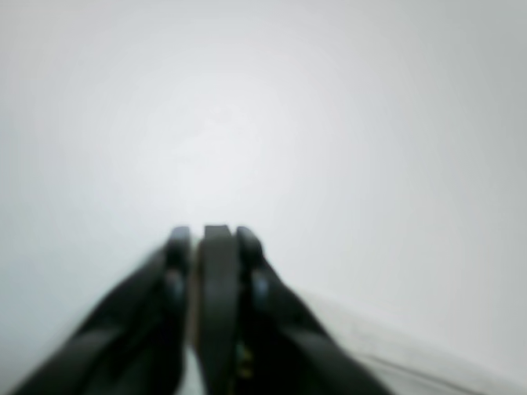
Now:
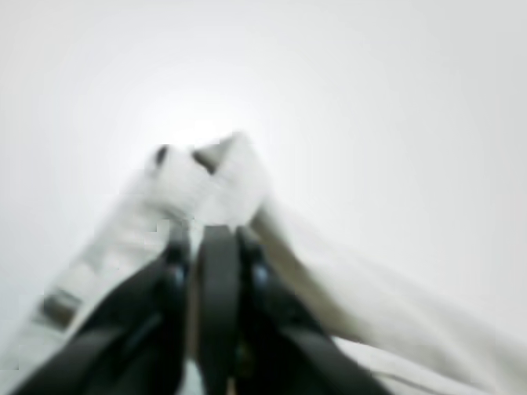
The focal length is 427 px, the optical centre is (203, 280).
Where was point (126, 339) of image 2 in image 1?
on the gripper
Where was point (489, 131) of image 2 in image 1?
out of view
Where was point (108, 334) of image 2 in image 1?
on the gripper
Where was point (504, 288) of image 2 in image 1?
out of view
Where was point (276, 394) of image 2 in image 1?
on the gripper
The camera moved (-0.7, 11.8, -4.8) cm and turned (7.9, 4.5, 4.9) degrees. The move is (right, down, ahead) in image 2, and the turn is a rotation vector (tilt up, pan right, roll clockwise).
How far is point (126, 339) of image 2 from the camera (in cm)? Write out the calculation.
Same point in image 1: it moves with the camera, so can't triangulate
Estimated depth ≈ 8.0 cm
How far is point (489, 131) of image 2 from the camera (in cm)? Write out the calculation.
Same point in image 1: out of view, so can't triangulate
Estimated depth ≈ 21.0 cm
